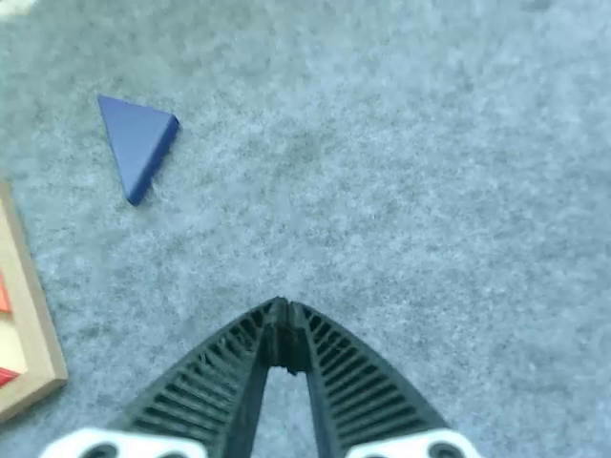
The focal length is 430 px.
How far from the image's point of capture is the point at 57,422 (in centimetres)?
17.2

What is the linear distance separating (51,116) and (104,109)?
0.042m

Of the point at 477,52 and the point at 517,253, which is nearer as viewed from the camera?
the point at 517,253

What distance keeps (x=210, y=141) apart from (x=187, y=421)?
153 millimetres

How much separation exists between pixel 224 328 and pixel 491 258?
0.364 ft

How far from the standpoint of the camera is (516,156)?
182mm

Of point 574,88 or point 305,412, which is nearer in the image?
point 305,412

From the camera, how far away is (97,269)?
0.195 metres

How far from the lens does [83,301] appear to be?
19.0 centimetres

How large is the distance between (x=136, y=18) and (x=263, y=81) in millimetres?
96

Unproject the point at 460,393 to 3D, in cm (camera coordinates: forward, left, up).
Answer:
(15.4, -5.1, -5.8)

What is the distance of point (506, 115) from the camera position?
18.9cm

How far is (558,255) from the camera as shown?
0.165 meters

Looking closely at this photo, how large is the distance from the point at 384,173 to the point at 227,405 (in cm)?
12.8

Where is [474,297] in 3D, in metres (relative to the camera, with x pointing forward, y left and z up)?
(0.165, -0.060, -0.026)

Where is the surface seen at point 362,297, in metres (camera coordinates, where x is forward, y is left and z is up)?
(0.171, -0.018, -0.027)

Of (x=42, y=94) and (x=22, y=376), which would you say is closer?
(x=22, y=376)

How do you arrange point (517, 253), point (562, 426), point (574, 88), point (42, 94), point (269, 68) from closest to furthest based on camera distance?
point (562, 426) < point (517, 253) < point (574, 88) < point (269, 68) < point (42, 94)

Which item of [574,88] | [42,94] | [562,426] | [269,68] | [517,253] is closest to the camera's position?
[562,426]

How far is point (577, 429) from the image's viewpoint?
5.65 inches

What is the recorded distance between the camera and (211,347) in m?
0.100

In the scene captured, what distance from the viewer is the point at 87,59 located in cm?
24.5

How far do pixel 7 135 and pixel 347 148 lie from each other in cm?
18.7
